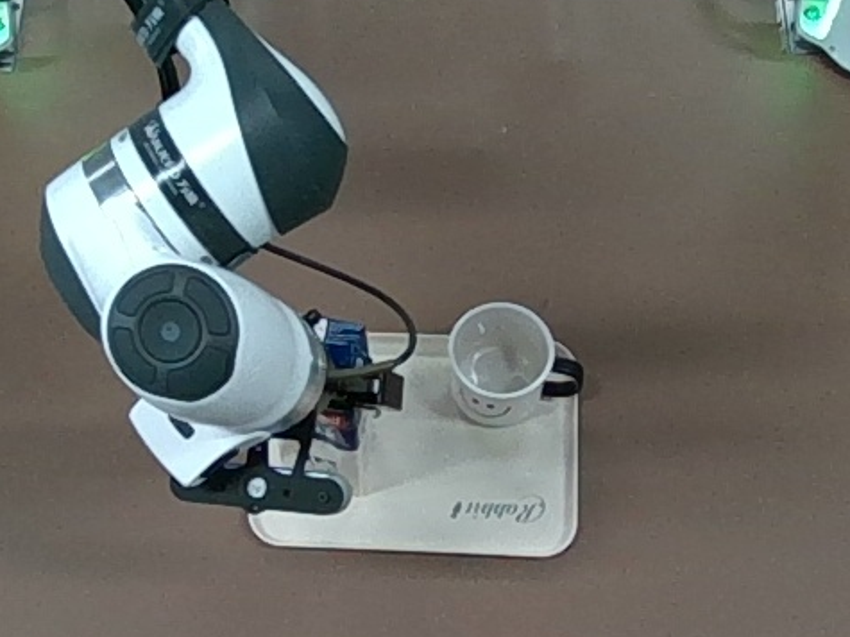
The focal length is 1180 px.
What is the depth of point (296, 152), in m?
0.62
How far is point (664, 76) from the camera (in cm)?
127.8
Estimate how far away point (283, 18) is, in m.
1.30
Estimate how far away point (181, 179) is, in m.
0.62
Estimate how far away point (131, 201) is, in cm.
62.3
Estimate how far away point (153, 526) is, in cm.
110.9
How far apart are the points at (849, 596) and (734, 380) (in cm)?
23.0
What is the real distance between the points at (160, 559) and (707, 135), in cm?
71.8
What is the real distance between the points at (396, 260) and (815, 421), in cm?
44.0
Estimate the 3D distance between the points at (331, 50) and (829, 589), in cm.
75.9
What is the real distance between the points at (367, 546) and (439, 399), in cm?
16.2
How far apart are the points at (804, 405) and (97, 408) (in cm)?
68.5
